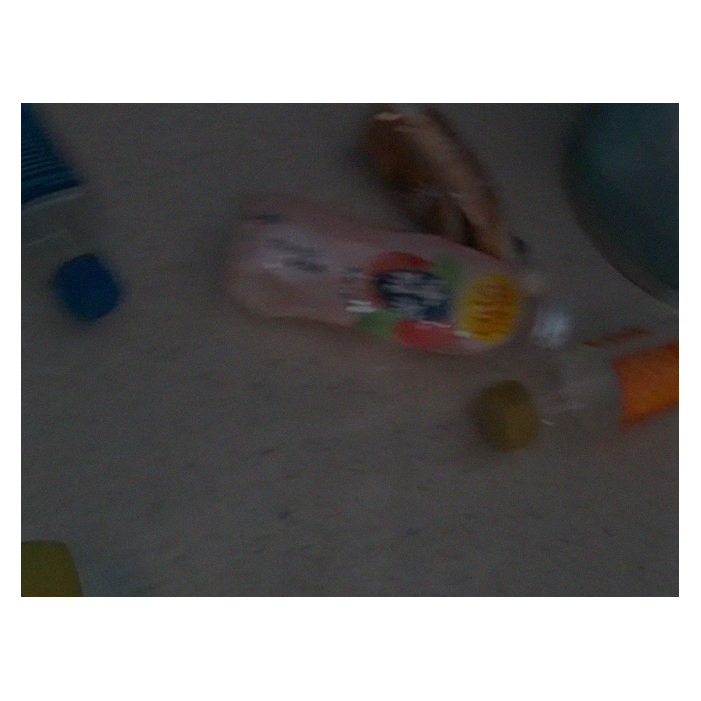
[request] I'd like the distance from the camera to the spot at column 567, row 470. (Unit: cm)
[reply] 45.9 cm.
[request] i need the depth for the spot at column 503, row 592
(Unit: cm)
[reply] 41.3 cm.
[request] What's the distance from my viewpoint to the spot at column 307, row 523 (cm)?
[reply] 39.8 cm.
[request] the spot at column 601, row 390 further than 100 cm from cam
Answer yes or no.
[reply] No.
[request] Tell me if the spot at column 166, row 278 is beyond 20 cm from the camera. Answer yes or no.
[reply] Yes.
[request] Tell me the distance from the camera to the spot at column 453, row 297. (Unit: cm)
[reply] 41.6 cm.
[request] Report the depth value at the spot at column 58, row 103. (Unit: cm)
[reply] 46.3 cm.
